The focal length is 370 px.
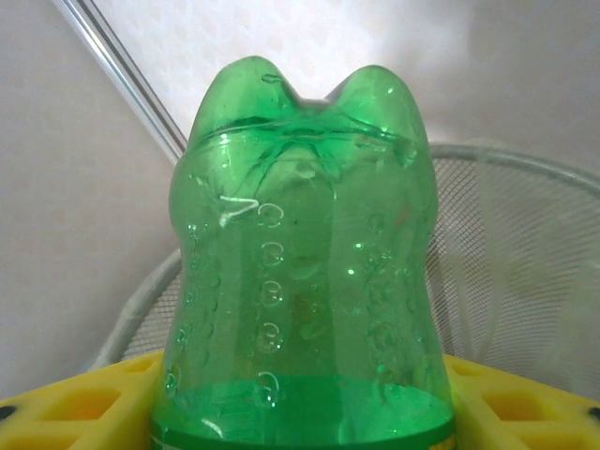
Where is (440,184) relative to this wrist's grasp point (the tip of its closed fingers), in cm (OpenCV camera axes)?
(8.3, -6.2, 12.5)

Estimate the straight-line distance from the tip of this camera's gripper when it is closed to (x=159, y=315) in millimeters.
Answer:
153

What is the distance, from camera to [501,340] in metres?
0.285

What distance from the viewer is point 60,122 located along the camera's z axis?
23.12 inches

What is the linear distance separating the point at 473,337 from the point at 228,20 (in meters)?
0.435

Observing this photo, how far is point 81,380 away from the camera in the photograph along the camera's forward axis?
0.240 feet

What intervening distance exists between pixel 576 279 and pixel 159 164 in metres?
0.711

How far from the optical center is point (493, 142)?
380 mm

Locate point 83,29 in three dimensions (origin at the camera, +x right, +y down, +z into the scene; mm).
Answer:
(-343, -315, 580)

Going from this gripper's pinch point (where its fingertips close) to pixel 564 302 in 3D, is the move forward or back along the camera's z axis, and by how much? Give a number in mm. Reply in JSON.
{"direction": "forward", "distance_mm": 109}

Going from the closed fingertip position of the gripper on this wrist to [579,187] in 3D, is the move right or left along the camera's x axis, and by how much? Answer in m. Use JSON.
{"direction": "right", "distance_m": 0.122}

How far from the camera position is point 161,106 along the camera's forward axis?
680mm

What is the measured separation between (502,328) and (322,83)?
32.4cm

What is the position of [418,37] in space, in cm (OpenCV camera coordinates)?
(11.0, -17.6, 34.0)

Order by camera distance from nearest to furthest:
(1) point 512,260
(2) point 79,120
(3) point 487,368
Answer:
(3) point 487,368 < (1) point 512,260 < (2) point 79,120

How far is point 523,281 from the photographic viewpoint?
22.4 cm

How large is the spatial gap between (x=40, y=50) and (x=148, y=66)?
5.95 inches

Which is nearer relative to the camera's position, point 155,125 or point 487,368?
point 487,368

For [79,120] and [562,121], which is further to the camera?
[79,120]

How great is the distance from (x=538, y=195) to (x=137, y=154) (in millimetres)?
682

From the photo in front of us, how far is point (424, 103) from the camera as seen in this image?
1.278 ft

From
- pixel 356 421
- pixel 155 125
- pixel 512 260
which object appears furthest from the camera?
pixel 155 125

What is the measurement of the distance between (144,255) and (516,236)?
68.7 centimetres

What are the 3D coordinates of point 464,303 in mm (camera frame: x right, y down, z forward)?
(126, 58, 281)

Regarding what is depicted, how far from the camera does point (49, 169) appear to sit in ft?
1.919

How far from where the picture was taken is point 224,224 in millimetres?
74

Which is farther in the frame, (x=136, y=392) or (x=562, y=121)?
(x=562, y=121)
